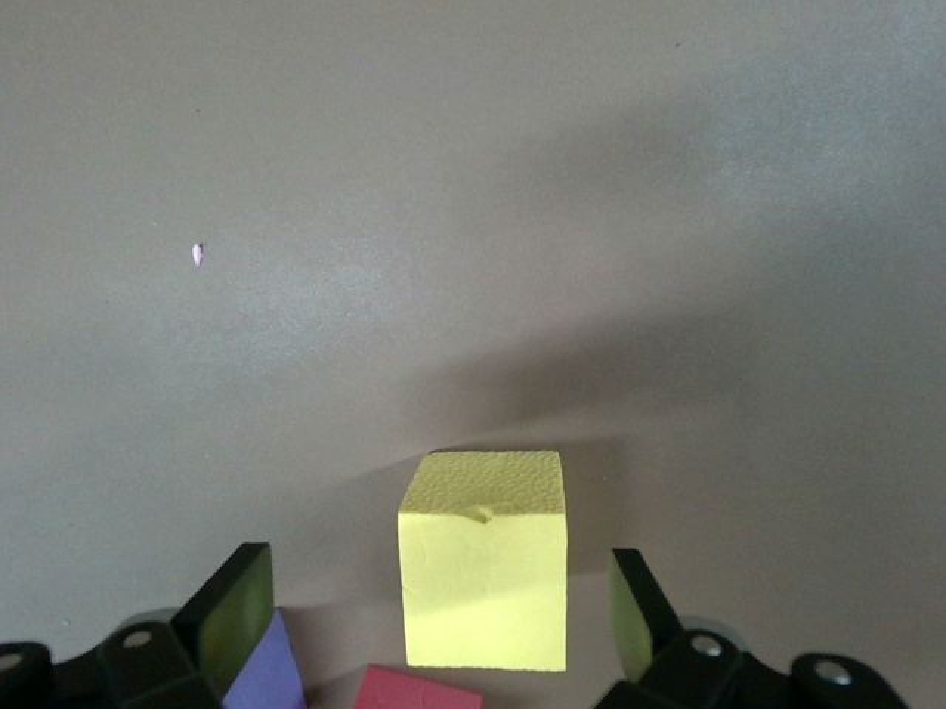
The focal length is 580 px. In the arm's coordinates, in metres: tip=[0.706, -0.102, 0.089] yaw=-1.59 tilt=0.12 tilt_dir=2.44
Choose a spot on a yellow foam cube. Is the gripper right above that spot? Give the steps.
Yellow foam cube: at (481, 516)
Where the gripper would land: (455, 521)
Error right in the image ≈ 0.008 m
Error up in the image ≈ 0.001 m
Image right, in the arm's axes = (cos(yaw), sin(yaw)) = (cos(-1.59), sin(-1.59)) = (-0.019, -1.000)
Image up, in the arm's axes = (-sin(yaw), cos(yaw)) = (1.000, -0.019)
Move = error right × image right + error up × image up = 0.008 × (-0.019, -1.000) + 0.001 × (1.000, -0.019) = (0.001, -0.008) m
Goal = tip + move = (0.706, -0.102) + (0.001, -0.008) = (0.707, -0.110) m
Length of the move = √(0.001² + (-0.008)²) = 0.008 m
Lined up (within 0.02 m)? 0.008 < 0.02, so yes
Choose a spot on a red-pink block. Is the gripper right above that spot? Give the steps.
Red-pink block: at (386, 687)
Where the gripper would land: (455, 521)
Error right in the image ≈ -0.043 m
Error up in the image ≈ -0.113 m
Image right, in the arm's axes = (cos(yaw), sin(yaw)) = (cos(-1.59), sin(-1.59)) = (-0.019, -1.000)
Image up, in the arm's axes = (-sin(yaw), cos(yaw)) = (1.000, -0.019)
Move = error right × image right + error up × image up = -0.043 × (-0.019, -1.000) + (-0.113) × (1.000, -0.019) = (-0.112, 0.045) m
Goal = tip + move = (0.706, -0.102) + (-0.112, 0.045) = (0.594, -0.057) m
Length of the move = √((-0.112)² + 0.045²) = 0.121 m
Lined up (within 0.02 m)? 0.121 ≥ 0.02, so no
